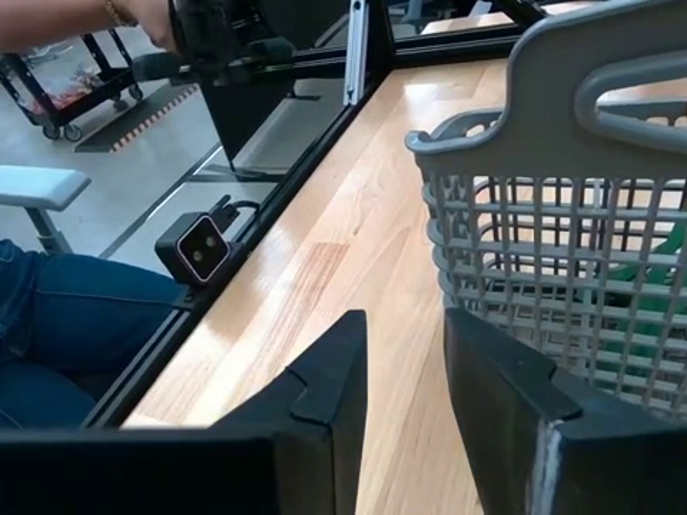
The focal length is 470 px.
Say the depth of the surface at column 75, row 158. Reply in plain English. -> 3.115 m.
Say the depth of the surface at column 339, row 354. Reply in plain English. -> 0.080 m.
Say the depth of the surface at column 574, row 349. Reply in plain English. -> 0.204 m.
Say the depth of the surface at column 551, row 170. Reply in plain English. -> 0.142 m.
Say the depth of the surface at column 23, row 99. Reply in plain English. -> 3.567 m.
